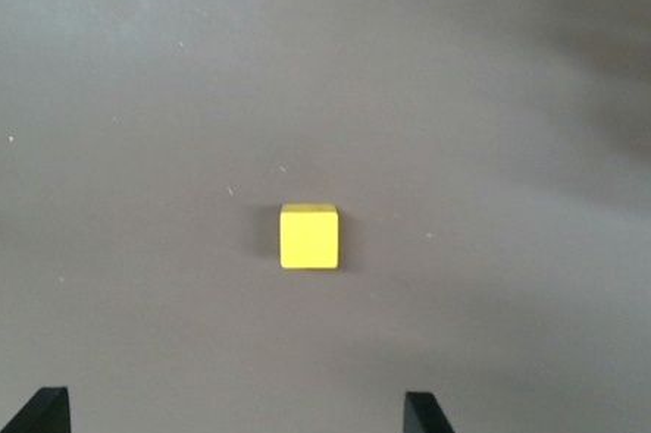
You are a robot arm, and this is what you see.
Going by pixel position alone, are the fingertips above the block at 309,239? no
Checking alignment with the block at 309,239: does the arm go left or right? right
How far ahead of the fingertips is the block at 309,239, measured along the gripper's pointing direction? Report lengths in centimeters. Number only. 33
